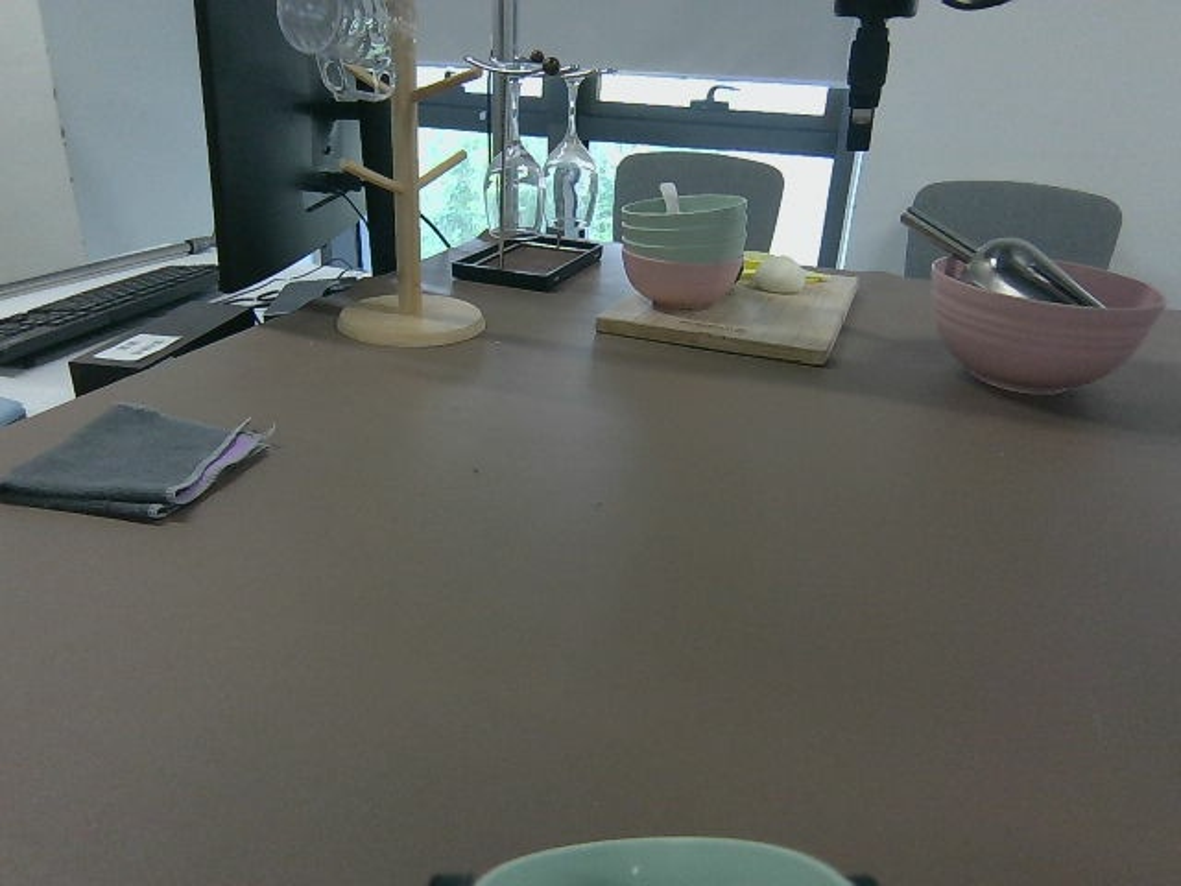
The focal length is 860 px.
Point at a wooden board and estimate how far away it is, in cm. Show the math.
Location: (761, 323)
Edge pixels: (596, 320), (842, 320)
Apparent size = 842 - 596 = 246 px
Actual size ≈ 26.3 cm
Distance = focal length * actual size / apparent size = 860 * 26.3 / 246 = 91.9 cm
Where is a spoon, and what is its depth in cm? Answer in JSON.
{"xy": [1006, 266], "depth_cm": 77.9}
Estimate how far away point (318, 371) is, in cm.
75.4
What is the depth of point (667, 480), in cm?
59.1
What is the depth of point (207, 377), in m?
0.729
